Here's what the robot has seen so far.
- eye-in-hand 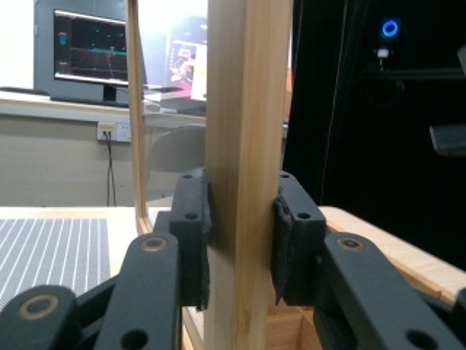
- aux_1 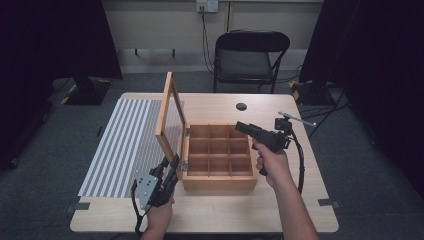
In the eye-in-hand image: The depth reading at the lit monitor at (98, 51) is 1.8 m.
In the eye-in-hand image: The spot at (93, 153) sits 1.5 m from the camera.
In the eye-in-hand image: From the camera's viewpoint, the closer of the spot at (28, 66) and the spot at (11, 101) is the spot at (11, 101).
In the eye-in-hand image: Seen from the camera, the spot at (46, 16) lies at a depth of 3.6 m.
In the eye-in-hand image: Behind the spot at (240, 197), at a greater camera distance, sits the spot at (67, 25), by 1.6 m.
